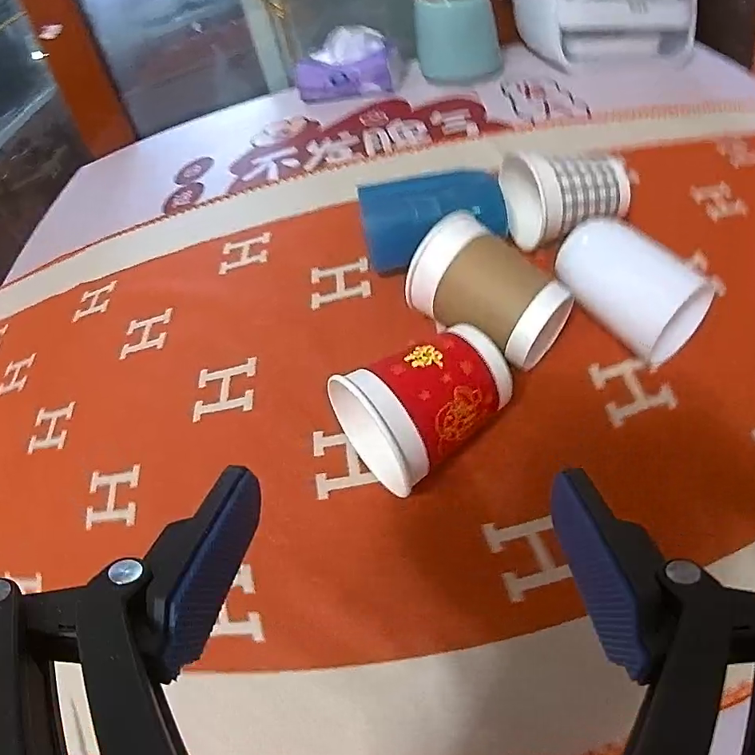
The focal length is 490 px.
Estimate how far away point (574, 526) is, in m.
0.106
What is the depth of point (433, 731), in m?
0.186
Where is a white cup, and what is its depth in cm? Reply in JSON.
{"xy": [621, 276], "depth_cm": 28.6}
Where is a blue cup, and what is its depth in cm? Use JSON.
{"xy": [400, 212], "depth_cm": 34.8}
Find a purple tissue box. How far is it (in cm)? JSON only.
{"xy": [320, 82], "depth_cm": 63.4}
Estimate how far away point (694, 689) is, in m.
0.049
